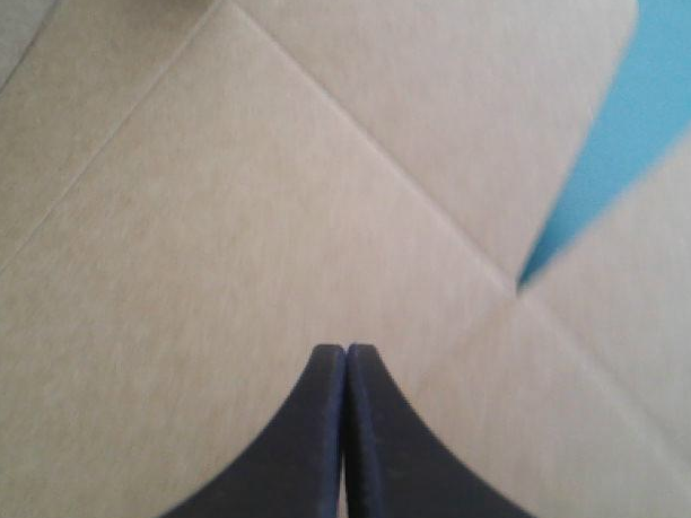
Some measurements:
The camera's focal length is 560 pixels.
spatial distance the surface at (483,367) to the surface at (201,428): 13.2 cm
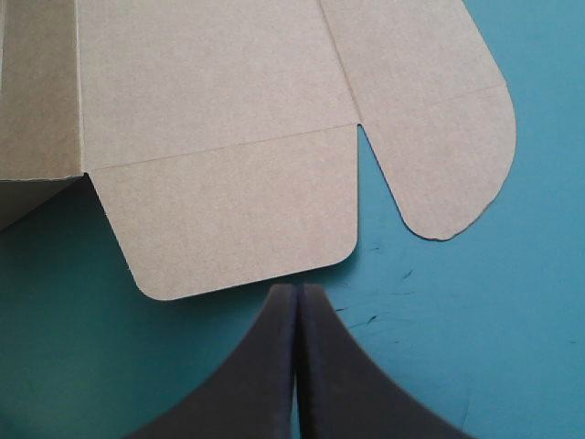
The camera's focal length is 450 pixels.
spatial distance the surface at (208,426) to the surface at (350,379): 2.6 cm
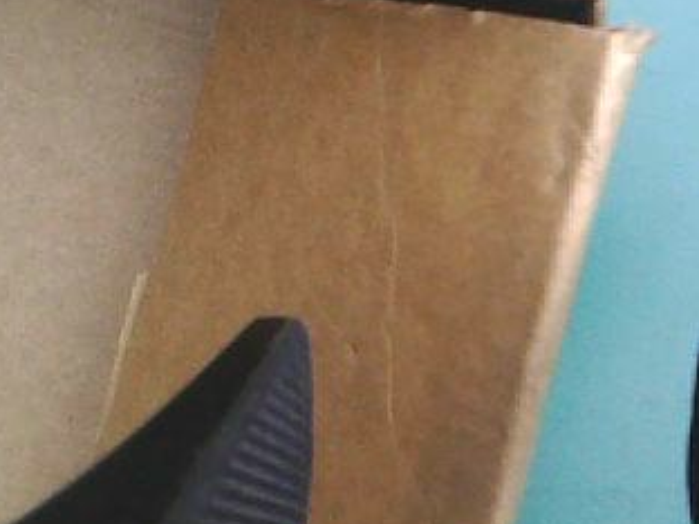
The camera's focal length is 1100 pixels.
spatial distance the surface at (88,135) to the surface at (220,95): 3.3 cm
